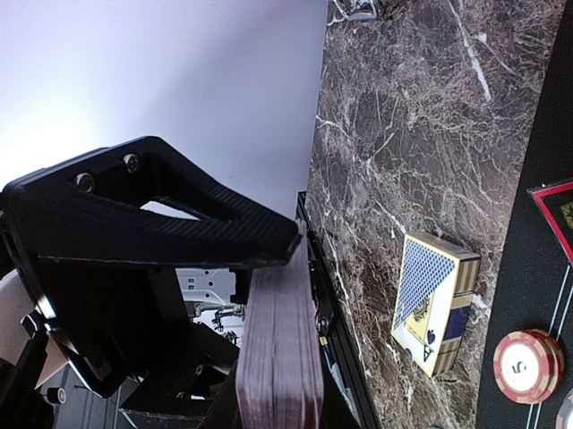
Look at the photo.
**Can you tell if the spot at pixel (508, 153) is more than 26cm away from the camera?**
No

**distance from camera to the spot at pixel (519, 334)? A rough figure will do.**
Looks like 11cm.

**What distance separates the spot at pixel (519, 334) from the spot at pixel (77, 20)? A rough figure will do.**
Close to 68cm.

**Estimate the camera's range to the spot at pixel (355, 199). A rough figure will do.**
I'd estimate 36cm.

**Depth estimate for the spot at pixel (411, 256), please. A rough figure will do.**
About 21cm from the camera.

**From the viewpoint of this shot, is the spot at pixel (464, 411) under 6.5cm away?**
No

